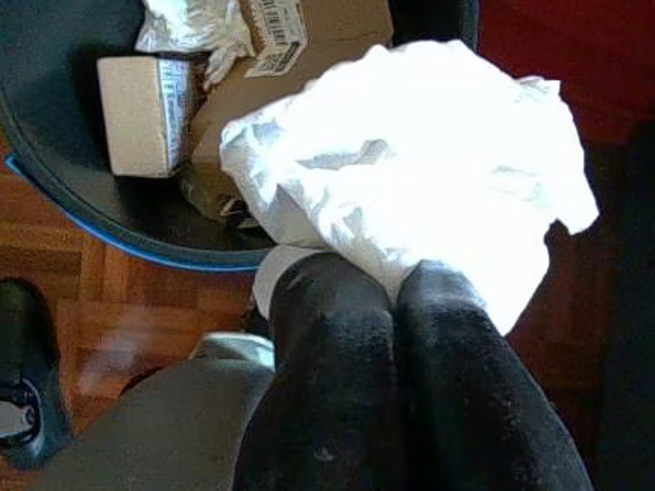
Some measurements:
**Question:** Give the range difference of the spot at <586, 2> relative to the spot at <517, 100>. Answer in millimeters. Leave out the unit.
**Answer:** 287

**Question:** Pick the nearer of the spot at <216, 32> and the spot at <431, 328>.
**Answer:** spot at <431, 328>

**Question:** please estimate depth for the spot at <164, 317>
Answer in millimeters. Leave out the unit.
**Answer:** 662

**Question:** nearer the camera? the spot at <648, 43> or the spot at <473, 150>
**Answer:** spot at <473, 150>

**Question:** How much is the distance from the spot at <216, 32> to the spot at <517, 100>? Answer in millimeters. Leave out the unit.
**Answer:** 431

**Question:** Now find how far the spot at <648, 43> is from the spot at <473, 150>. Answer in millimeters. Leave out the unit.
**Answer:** 415

